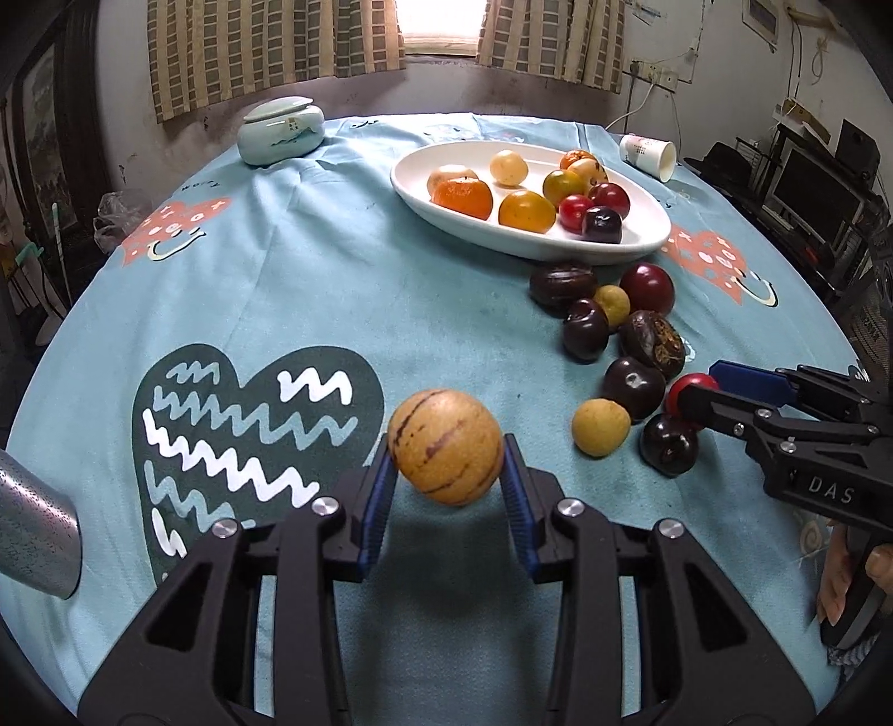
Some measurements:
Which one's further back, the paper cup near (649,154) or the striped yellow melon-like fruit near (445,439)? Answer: The paper cup.
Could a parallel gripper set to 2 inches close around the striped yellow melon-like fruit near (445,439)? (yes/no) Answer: Yes.
